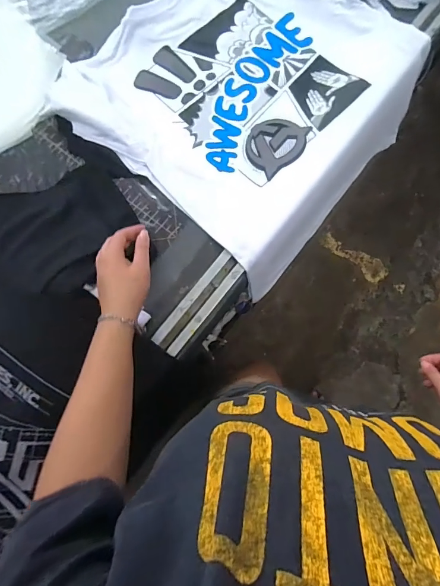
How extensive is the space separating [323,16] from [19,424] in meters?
0.929

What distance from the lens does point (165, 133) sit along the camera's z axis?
2.295 feet

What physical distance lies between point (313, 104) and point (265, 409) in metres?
0.623

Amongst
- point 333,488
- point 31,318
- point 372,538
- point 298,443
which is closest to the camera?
point 372,538

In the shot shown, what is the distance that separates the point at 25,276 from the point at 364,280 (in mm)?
1248

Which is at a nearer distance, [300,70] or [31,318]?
[31,318]

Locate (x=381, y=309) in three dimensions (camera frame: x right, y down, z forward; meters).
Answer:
(0.650, 0.060, 1.428)

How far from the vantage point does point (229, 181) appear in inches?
26.62

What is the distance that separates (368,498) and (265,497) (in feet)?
0.225

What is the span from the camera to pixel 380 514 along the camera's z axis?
0.755 ft

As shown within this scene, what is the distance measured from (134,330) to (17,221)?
31.6cm

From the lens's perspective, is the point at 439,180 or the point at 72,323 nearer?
the point at 72,323

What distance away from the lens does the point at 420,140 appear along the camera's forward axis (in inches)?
56.02

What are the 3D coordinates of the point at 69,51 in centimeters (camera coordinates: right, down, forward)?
(-32.2, -52.5, 78.0)

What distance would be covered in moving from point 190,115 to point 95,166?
21.3 centimetres

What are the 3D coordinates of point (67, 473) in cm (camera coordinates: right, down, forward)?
(-14.6, 17.2, 38.6)

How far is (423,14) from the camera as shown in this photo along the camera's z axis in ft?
2.277

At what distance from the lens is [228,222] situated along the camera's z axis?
65.8cm

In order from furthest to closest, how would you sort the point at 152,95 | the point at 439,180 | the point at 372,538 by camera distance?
the point at 439,180 → the point at 152,95 → the point at 372,538

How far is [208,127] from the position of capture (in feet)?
2.319

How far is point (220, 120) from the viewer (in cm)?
70.7

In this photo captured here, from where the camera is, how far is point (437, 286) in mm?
1438

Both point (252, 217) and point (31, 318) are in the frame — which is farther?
point (252, 217)
